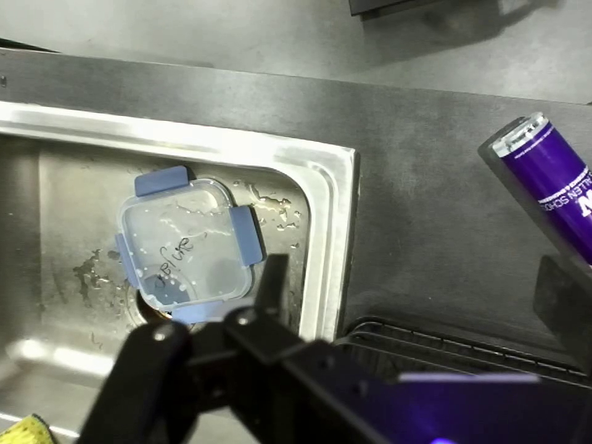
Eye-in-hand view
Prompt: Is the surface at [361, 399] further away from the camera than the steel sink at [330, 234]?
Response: No

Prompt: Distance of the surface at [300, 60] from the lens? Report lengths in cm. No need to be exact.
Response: 125 cm

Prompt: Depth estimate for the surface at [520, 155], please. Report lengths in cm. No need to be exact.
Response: 36 cm

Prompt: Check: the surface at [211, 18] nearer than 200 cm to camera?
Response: Yes

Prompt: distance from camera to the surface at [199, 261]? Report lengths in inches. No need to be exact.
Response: 25 in

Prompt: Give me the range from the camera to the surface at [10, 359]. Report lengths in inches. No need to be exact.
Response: 28 in

